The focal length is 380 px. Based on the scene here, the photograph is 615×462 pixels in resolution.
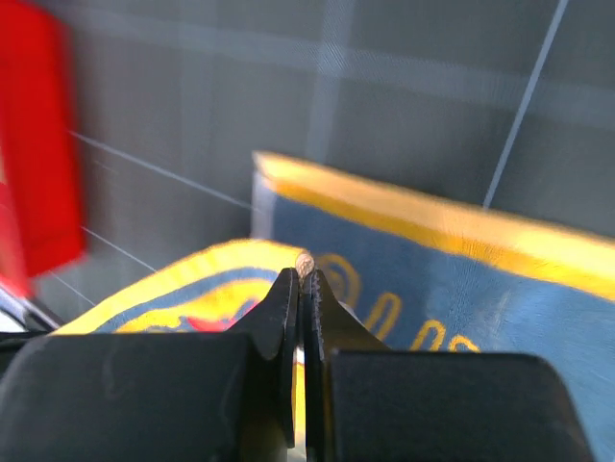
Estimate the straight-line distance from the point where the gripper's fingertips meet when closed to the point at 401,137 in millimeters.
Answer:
104

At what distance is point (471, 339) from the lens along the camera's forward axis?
219 millimetres

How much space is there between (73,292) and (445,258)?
0.492 m

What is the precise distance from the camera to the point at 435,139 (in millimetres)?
196

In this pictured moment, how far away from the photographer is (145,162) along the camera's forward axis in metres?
0.332

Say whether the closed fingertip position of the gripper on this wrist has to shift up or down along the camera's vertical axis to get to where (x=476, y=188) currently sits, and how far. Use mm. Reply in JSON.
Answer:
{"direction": "up", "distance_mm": 40}

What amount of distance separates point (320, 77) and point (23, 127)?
0.948 ft

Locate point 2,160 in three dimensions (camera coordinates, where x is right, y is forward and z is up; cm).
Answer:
(-27.0, 32.8, 6.2)

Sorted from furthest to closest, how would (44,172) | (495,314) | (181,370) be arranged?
(44,172) > (495,314) > (181,370)

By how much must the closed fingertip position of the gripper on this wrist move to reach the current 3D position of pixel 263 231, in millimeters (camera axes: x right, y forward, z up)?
(-31, 132, 17)

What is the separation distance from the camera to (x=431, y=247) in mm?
215

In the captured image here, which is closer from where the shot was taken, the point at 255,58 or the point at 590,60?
the point at 590,60

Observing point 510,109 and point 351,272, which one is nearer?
point 510,109

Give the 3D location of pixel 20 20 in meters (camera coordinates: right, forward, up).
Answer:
(-0.241, 0.313, 0.175)

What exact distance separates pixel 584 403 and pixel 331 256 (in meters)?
0.161

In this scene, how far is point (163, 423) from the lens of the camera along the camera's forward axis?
0.097 feet

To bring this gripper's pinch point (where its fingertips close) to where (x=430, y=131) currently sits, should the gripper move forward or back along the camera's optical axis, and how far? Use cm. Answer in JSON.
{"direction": "forward", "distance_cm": 4.7}

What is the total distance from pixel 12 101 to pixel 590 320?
447mm

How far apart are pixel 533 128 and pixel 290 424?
0.170m

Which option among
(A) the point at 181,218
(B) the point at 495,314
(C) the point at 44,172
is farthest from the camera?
(C) the point at 44,172

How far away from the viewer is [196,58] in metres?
0.265

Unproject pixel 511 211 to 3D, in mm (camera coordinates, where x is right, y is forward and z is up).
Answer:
(101, 187, 10)

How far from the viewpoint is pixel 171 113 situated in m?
0.296

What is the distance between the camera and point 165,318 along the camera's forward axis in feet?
0.683

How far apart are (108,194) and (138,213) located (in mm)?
49

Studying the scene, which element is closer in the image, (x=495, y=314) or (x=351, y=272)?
(x=495, y=314)

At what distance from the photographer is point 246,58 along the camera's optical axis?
0.797ft
